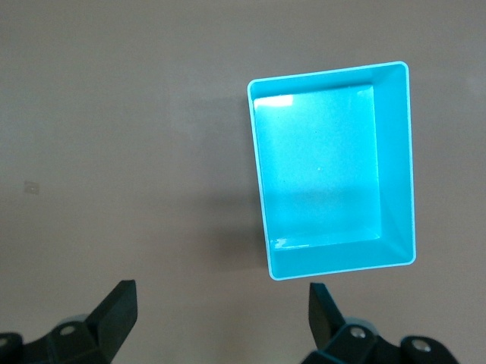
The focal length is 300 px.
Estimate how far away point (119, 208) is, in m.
0.568
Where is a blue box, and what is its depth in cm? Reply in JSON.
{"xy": [331, 129], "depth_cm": 54.5}
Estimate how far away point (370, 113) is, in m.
0.541
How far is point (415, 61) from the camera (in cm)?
52.7
